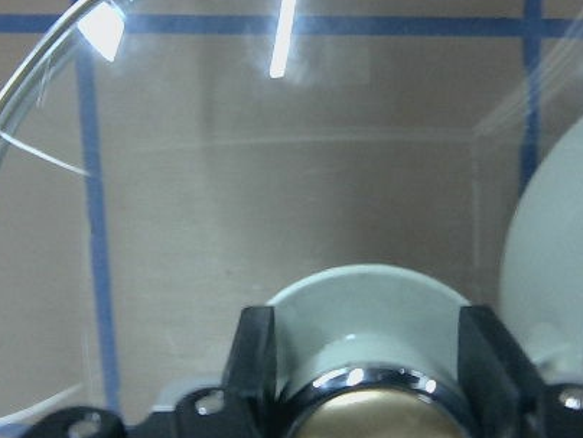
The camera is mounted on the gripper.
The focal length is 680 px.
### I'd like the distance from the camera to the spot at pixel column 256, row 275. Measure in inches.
15.2

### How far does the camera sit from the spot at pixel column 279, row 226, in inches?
14.9

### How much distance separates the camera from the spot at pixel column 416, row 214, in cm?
37.2

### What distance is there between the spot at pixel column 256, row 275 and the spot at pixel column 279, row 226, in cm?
3.2

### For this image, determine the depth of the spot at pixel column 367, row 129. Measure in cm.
36.4

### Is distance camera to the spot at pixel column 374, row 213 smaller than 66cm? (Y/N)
Y

